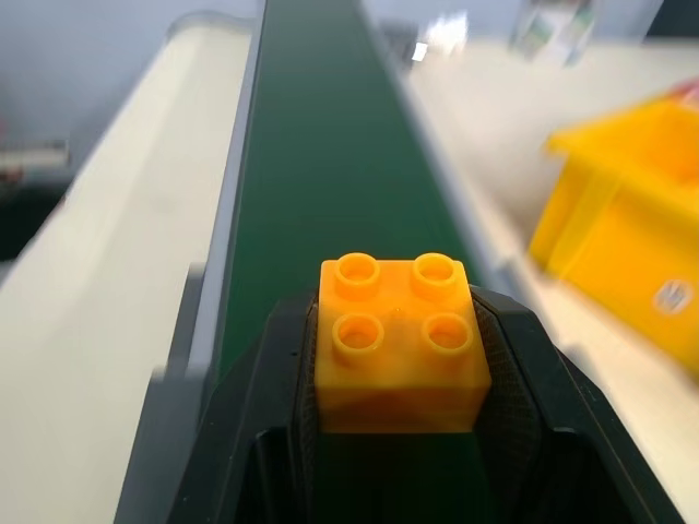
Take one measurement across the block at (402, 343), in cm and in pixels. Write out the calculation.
True size ≈ 3.7 cm
Opposite edges: (402, 260), (402, 432)
Size in pixels = 432 - 260 = 172 px
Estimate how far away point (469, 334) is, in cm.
8.0
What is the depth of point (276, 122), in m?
0.203
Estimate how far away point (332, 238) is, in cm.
14.3
